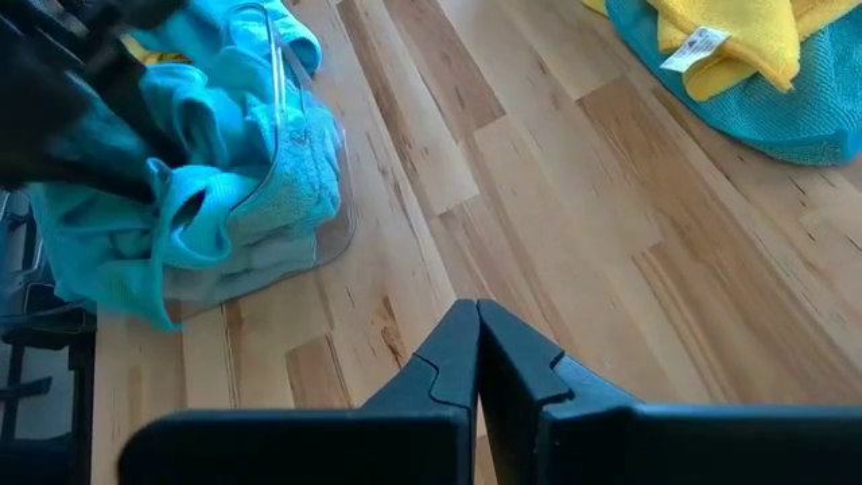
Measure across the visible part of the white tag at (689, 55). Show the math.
Physical size ≈ 3.2 cm
Edges: (674, 71), (715, 30)
Size in the image = √((715 - 674)² + (71 - 30)²) = 58 px
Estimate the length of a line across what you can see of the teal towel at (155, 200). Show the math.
Physical size ≈ 21.5 cm
Edges: (46, 251), (334, 120)
Size in the image = √((334 - 46)² + (251 - 120)²) = 316 px
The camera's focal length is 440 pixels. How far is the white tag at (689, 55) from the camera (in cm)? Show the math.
Distance = focal length · physical size / size in the image = 440 · 3.2 / 58 = 24.3 cm
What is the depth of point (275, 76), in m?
0.301
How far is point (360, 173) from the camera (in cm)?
35.1
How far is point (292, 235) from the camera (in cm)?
29.7
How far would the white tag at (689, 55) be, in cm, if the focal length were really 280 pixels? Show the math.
Distance = focal length · physical size / size in the image = 280 · 3.2 / 58 = 15.4 cm
